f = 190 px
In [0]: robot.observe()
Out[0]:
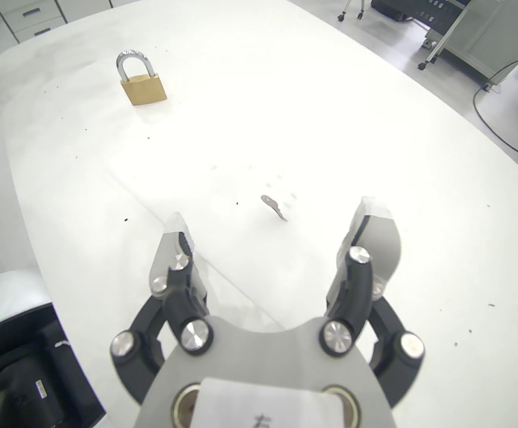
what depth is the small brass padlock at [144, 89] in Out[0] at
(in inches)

9.3 inches

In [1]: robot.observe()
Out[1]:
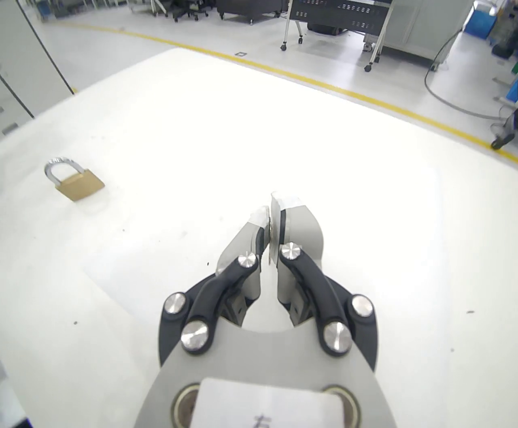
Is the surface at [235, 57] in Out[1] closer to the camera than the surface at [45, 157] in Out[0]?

Nope

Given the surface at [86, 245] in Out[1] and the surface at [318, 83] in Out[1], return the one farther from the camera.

The surface at [318, 83] in Out[1]

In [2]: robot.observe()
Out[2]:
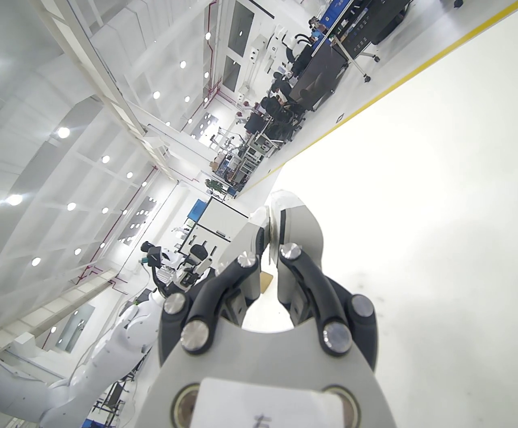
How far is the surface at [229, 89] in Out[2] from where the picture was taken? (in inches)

267.5 inches

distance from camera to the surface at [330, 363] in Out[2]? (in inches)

2.4 inches

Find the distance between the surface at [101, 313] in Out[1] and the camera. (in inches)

7.0 inches

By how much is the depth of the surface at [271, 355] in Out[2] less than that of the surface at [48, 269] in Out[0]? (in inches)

3.9 inches

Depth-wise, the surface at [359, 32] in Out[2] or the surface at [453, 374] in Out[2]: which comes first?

The surface at [453, 374] in Out[2]

